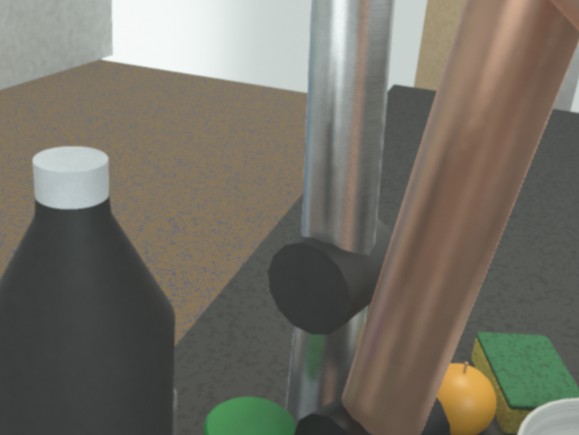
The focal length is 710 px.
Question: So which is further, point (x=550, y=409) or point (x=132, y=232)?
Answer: point (x=132, y=232)

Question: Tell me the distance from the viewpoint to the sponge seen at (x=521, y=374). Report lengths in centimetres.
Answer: 65.3

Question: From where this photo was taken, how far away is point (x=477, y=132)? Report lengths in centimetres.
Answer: 30.5

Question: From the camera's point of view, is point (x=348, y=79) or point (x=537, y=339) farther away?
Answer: point (x=537, y=339)

